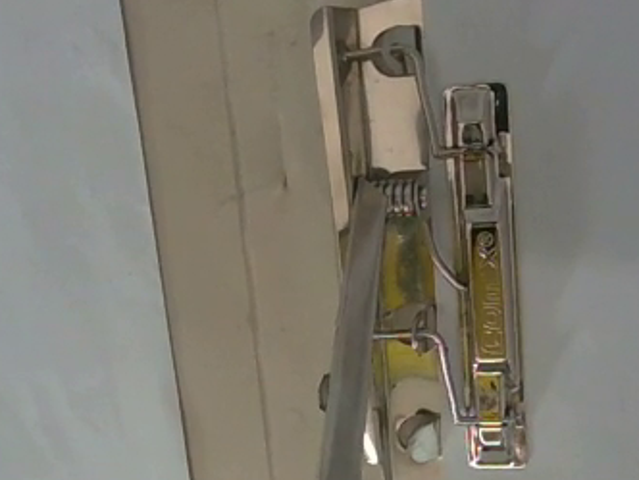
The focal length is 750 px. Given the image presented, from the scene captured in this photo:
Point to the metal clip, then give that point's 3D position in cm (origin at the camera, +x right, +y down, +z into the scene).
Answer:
(480, 282), at (2.8, 0.8, 13.2)

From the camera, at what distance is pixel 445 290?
135 mm

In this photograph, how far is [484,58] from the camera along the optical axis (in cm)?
12.9

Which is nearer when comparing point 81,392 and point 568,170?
point 568,170

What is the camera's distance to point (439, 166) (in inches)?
5.14

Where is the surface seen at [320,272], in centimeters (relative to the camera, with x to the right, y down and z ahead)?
(0.0, 0.6, 14.4)

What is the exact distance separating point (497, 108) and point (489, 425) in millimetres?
58

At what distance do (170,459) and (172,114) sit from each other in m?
0.073

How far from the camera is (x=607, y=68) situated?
12.5 cm

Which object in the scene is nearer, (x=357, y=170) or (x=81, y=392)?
(x=357, y=170)

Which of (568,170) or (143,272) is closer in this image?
(568,170)

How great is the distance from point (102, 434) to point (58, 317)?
0.090 ft

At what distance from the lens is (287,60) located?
0.449 ft

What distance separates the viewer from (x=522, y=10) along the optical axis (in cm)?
12.6

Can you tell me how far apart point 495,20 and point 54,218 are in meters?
0.094

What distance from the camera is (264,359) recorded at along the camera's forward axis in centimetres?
15.0

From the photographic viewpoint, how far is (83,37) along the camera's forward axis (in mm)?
145

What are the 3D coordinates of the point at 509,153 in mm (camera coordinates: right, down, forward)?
(33, -15, 129)
